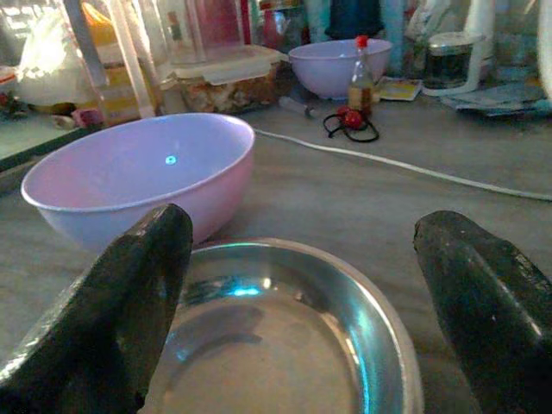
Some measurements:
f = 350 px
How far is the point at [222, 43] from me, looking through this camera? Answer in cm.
It's roughly 51.8cm from the lens.
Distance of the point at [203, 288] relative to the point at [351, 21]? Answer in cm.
Roughly 51.6cm in a straight line.
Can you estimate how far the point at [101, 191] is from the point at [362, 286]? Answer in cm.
Approximately 20.5cm.
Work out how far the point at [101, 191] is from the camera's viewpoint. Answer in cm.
Estimated at 26.2cm.
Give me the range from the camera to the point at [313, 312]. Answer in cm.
I'd estimate 18.1cm.
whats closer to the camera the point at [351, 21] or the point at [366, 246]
I'd say the point at [366, 246].
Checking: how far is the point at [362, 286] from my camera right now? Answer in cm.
Close to 15.9cm.
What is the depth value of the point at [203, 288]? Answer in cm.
19.5cm, roughly.
